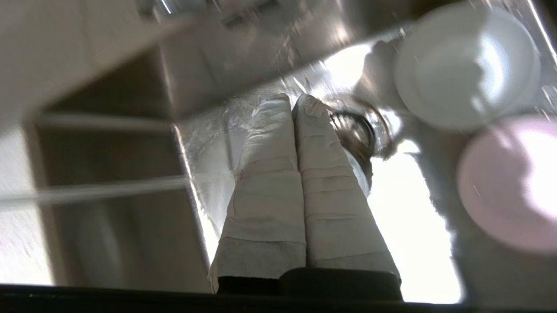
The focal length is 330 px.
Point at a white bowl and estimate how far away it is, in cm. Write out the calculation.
Position in the image: (467, 62)
Opposite edges: (438, 9), (491, 120)
Apparent size = √((491 - 438)² + (120 - 9)²) = 123 px
Actual size ≈ 13.4 cm
Distance = focal length · actual size / apparent size = 330 · 13.4 / 123 = 36.0 cm
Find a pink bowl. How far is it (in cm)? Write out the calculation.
Position in the image: (523, 168)
Opposite edges: (522, 117), (522, 249)
Apparent size = 249 - 117 = 132 px
Actual size ≈ 13.4 cm
Distance = focal length · actual size / apparent size = 330 · 13.4 / 132 = 33.5 cm
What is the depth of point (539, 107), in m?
0.331
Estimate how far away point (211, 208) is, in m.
0.487
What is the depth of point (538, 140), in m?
0.327
